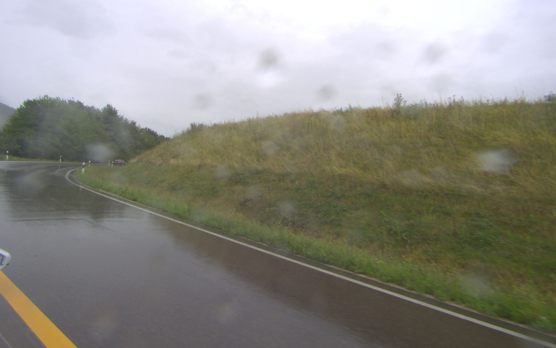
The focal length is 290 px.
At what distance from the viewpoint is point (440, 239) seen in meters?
8.00

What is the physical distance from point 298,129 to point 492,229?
1171 centimetres

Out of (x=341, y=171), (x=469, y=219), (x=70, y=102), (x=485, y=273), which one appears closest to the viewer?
(x=485, y=273)

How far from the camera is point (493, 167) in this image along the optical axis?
9.84 metres

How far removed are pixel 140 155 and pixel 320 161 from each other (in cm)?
2438

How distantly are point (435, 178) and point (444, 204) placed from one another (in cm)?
150

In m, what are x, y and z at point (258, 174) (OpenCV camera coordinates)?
(-1.06, -0.34, 14.45)

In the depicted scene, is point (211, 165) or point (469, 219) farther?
point (211, 165)

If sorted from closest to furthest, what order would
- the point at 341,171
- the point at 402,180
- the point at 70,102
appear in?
the point at 402,180
the point at 341,171
the point at 70,102

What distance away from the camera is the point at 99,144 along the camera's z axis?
216ft

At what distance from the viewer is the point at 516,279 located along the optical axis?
636 cm

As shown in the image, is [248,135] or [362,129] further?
[248,135]

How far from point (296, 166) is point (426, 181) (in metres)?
5.79

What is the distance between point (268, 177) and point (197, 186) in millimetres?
4281

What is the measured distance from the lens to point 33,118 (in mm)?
50508

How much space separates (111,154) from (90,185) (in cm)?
6608

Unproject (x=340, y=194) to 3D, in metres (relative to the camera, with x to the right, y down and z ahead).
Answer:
(2.36, 0.48, 10.89)

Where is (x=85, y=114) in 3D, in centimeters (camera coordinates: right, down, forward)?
(-4472, -1487, 6595)

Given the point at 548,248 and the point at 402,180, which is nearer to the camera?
the point at 548,248

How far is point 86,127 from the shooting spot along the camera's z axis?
63.1 m

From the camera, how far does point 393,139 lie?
44.6 ft

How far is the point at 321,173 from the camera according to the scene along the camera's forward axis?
12741mm

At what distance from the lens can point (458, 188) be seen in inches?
371
